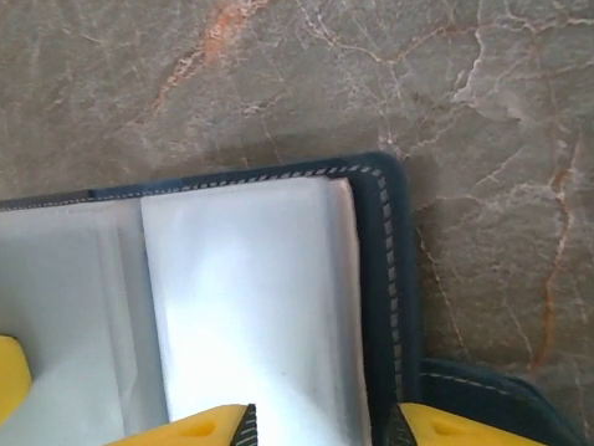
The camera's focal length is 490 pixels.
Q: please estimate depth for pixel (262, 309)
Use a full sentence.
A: The camera sees pixel (262, 309) at a depth of 0.101 meters.
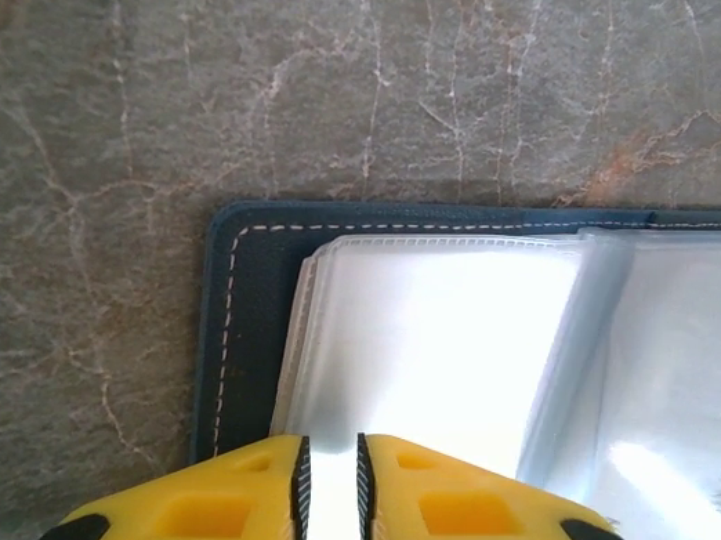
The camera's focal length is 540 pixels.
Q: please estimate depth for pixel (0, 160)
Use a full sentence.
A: The camera sees pixel (0, 160) at a depth of 0.059 meters.
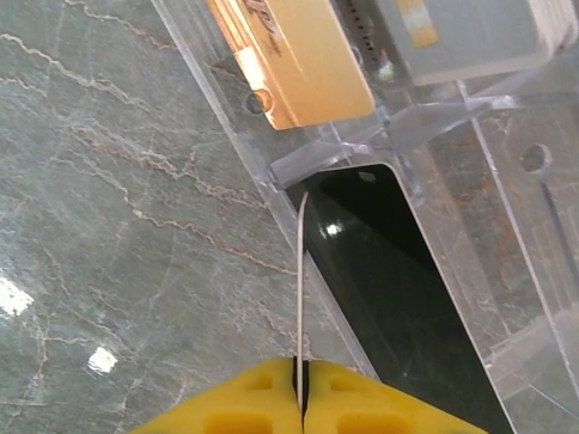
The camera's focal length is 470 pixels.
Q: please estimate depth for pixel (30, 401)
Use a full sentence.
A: The camera sees pixel (30, 401) at a depth of 0.155 meters.
